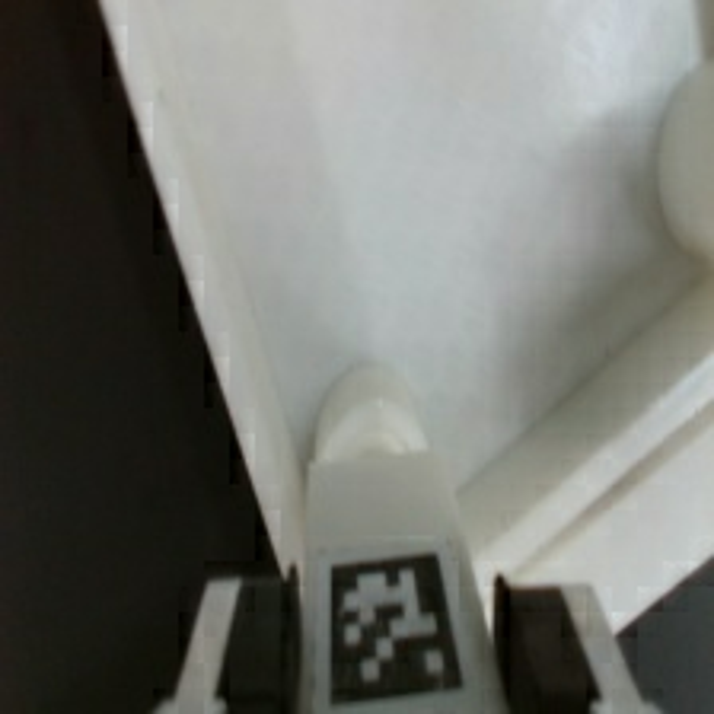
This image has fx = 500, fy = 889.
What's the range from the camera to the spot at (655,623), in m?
0.172 metres.
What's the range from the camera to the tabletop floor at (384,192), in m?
0.147 metres.
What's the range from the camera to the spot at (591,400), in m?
0.148 metres.
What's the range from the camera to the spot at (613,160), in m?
0.150 metres.
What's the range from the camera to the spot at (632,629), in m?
0.171 metres.
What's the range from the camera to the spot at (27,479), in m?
0.150 metres.
